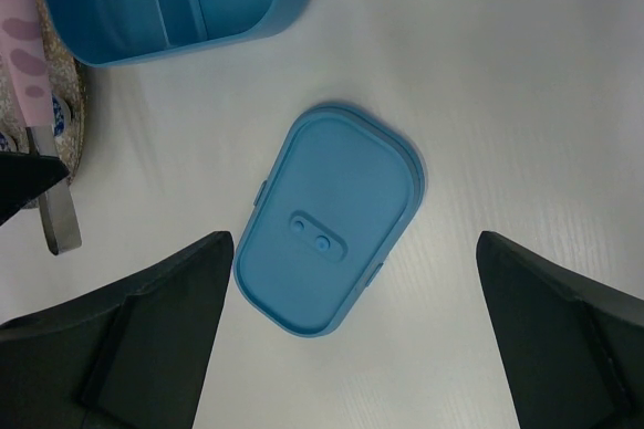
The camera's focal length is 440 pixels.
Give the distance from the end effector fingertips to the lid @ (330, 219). 153 mm.
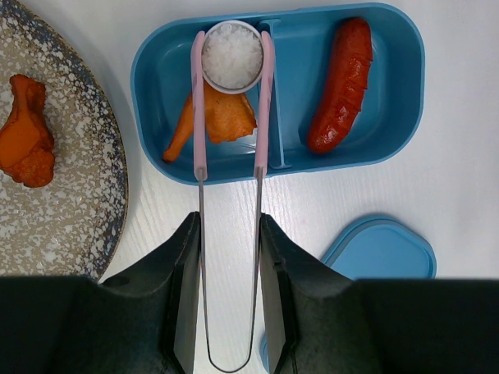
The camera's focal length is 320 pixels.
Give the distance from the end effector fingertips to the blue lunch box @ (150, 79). 132 mm.
